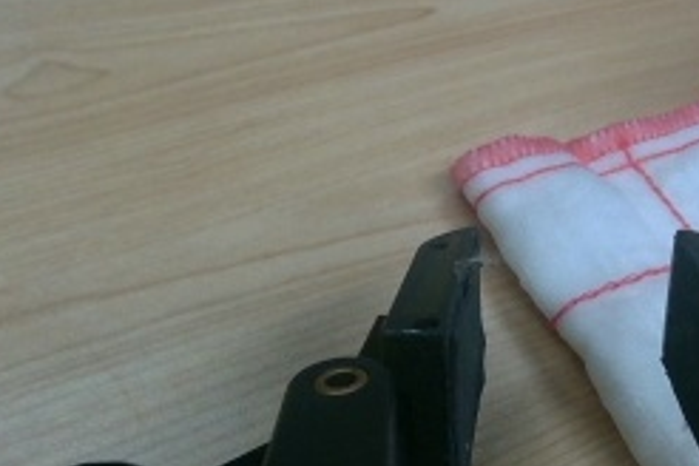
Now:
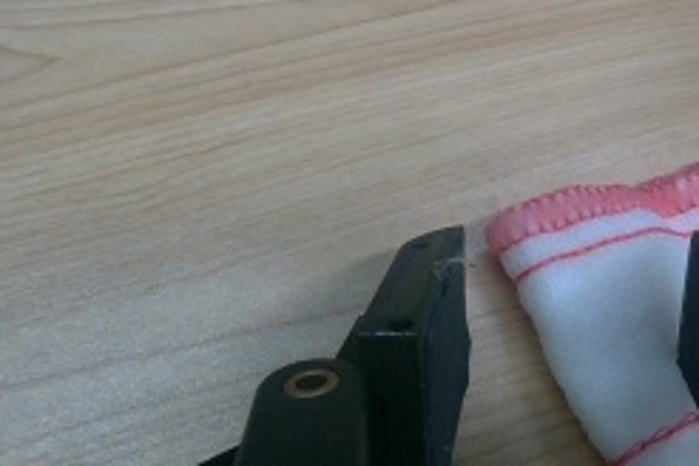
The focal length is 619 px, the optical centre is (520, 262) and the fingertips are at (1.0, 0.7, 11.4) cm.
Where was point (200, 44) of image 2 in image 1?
[217, 57]
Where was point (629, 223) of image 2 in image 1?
[556, 159]
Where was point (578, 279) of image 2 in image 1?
[523, 198]
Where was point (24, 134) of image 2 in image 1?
[92, 125]
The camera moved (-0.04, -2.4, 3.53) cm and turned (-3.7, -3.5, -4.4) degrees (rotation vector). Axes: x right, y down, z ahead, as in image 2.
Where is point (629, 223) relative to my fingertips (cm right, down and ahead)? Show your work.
In image 1: (556, 159)
Lens distortion: small
With the camera's turn undone = (556, 159) rotated by (3.7, 3.5, 4.4) degrees = (604, 121)
Disparity in y = 121 - 223 = -102 px
Pixels from centre = 121 - 262 = -141 px
Depth = (focal length · move down - pixels from centre · move ahead) / disparity = (619 · (-2.4) - (-141) · 3.53) / (-102) = (-1485.6 - (-497.73)) / (-102) = -987.87 / (-102) = 9.7 cm
Right of the camera = (x - centre x) · depth / focal length = (629 - 520) · 9.7 / 619 = 1.7 cm
Down from the camera = (y - centre y) · depth / focal length = (223 - 262) · 9.7 / 619 = -0.6 cm
From the fingertips = (right, down, depth) - fingertips = (1.7, -0.6, 9.7) - (1.0, 0.7, 11.4) = (0.7, -1.3, -1.7) cm
Is that point where the fingertips would close? maybe
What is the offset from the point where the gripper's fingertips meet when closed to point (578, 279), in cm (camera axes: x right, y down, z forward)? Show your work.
In image 1: (523, 198)
Lens distortion: small
With the camera's turn undone = (523, 198) rotated by (3.7, 3.5, 4.4) degrees = (568, 159)
Disparity in y = 159 - 279 = -120 px
Pixels from centre = 159 - 262 = -103 px
Depth = (focal length · move down - pixels from centre · move ahead) / disparity = (619 · (-2.4) - (-103) · 3.53) / (-120) = (-1485.6 - (-363.59)) / (-120) = -1122.01 / (-120) = 9.4 cm
Right of the camera = (x - centre x) · depth / focal length = (578 - 520) · 9.4 / 619 = 0.9 cm
Down from the camera = (y - centre y) · depth / focal length = (279 - 262) · 9.4 / 619 = 0.3 cm
From the fingertips = (right, down, depth) - fingertips = (0.9, 0.3, 9.4) - (1.0, 0.7, 11.4) = (-0.1, -0.4, -2.0) cm
Is that point where the fingertips would close? maybe
